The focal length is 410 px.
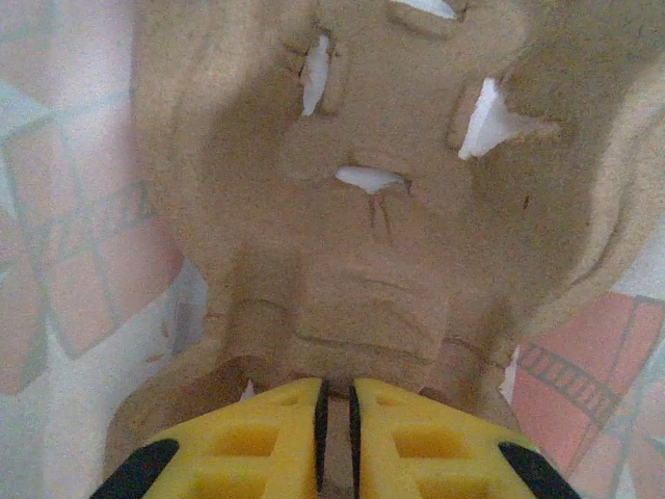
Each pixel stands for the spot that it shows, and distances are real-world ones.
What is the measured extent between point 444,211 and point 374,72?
37 mm

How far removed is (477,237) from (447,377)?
0.035 meters

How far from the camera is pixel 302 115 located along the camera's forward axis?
99 mm

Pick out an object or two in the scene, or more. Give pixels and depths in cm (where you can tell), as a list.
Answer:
- brown pulp cup carrier (394, 208): 9.6 cm
- bag (74, 261)

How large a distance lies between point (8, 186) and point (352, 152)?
4.07 inches

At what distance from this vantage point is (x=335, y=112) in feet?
0.319

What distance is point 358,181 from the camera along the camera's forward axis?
0.340ft

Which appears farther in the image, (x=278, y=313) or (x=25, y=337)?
(x=25, y=337)

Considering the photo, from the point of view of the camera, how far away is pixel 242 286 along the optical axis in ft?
0.301

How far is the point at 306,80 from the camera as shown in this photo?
0.097m

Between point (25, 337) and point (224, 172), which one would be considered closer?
point (224, 172)

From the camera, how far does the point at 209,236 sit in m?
0.088

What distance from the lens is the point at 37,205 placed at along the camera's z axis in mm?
121

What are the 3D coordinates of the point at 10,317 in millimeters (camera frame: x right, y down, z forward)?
(-101, 21, 125)

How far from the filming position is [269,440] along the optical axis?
7.0cm

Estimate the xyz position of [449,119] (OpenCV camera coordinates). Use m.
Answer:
(0.028, -0.031, 0.097)

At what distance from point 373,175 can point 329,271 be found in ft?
0.103
